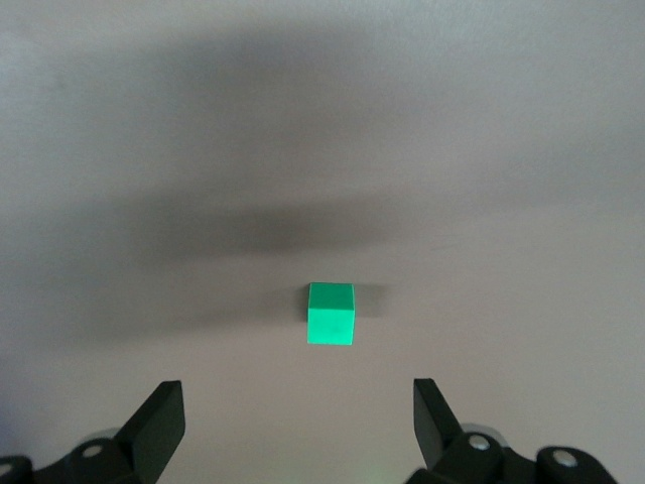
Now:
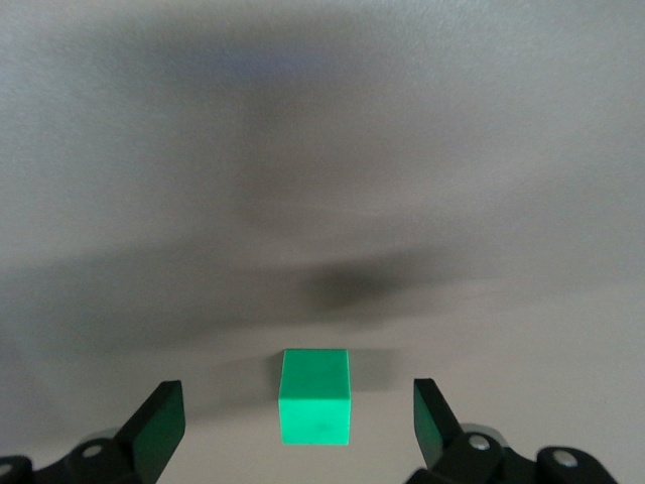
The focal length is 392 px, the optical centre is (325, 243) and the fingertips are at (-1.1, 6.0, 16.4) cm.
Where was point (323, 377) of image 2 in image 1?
[336, 298]
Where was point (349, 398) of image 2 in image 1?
[353, 310]
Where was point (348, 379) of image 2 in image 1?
[353, 299]
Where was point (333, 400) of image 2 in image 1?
[343, 310]
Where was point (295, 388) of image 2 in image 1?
[318, 303]
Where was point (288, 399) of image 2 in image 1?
[314, 309]
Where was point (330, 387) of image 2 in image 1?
[341, 303]
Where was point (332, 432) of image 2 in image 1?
[341, 334]
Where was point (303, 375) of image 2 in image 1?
[323, 296]
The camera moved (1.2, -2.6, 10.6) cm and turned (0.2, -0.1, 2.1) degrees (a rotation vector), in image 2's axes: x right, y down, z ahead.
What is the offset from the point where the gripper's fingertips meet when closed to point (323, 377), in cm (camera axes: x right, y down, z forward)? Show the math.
Same point in image 1: (336, 298)
Lens distortion: small
Corrected for the turn = (336, 298) rotated by (-0.2, 0.1, -2.1) degrees = (339, 299)
Disparity in y = 299 - 377 = -78 px
Pixels from centre = 299 - 243 = 56 px
Depth = (focal length * move down - pixels from centre * move ahead) / disparity = (392 * (-2.6) - 56 * 10.6) / (-78) = (-1019.2 - 593.6) / (-78) = -1612.8 / (-78) = 20.7 cm
Right of the camera = (x - centre x) * depth / focal length = (323 - 325) * 20.7 / 392 = -0.1 cm
Down from the camera = (y - centre y) * depth / focal length = (377 - 243) * 20.7 / 392 = 7.1 cm
Offset = (right, down, depth) - fingertips = (-0.1, 7.1, 20.7) - (-1.1, 6.0, 16.4) = (1.0, 1.1, 4.3) cm
If I closed now, would that point be between the fingertips? no
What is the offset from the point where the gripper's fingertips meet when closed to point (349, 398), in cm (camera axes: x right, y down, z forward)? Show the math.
Same point in image 1: (353, 310)
Lens distortion: small
Corrected for the turn = (353, 310) rotated by (-0.2, 0.1, -2.1) degrees = (356, 310)
Disparity in y = 310 - 398 = -88 px
Pixels from centre = 310 - 243 = 67 px
Depth = (focal length * move down - pixels from centre * move ahead) / disparity = (392 * (-2.6) - 67 * 10.6) / (-88) = (-1019.2 - 710.2) / (-88) = -1729.4 / (-88) = 19.7 cm
Right of the camera = (x - centre x) * depth / focal length = (349 - 325) * 19.7 / 392 = 1.2 cm
Down from the camera = (y - centre y) * depth / focal length = (398 - 243) * 19.7 / 392 = 7.8 cm
Offset = (right, down, depth) - fingertips = (1.2, 7.8, 19.7) - (-1.1, 6.0, 16.4) = (2.3, 1.8, 3.3) cm
If I closed now, would that point be between the fingertips? no
